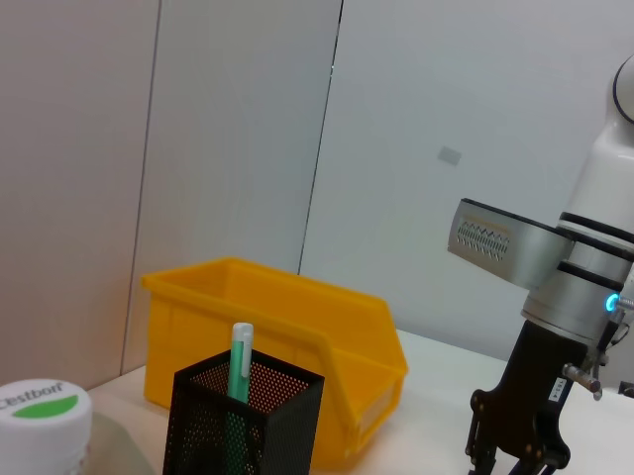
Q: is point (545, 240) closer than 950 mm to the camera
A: yes
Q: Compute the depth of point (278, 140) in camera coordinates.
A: In camera coordinates, point (278, 140) has a depth of 806 mm.
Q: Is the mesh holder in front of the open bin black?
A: Yes, the mesh holder is black.
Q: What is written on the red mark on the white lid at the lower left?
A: The mark on the white lid is green, not red.
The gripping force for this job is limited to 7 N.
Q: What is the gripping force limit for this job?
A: 7 N
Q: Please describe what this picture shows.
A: The picture shows a robot arm with a dark gripper over a white surface, beside a yellow bin, a black mesh holder containing a green and white pen-like object, and a white-lidded container, with pale panels behind them.
